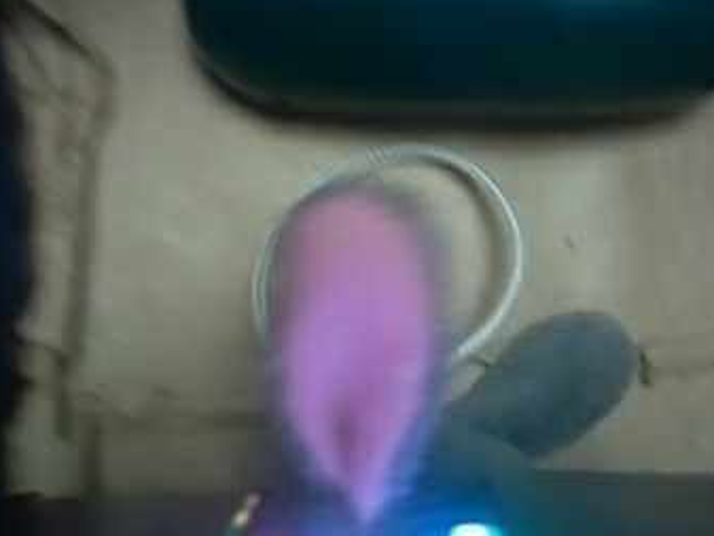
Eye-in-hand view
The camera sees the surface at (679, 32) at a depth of 3 in.
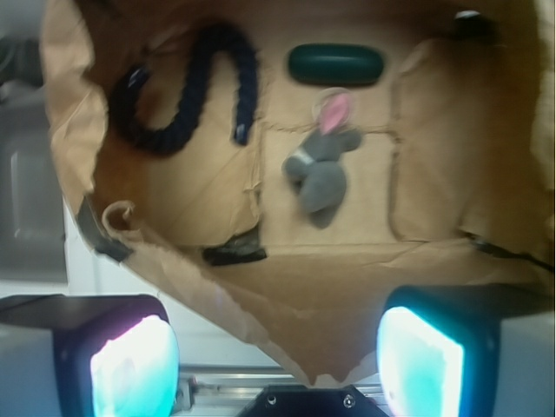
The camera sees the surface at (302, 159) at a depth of 7 in.
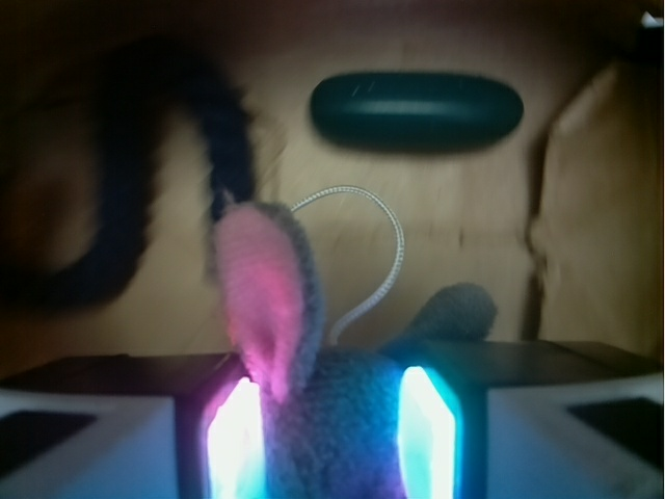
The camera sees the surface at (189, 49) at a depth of 4 in.
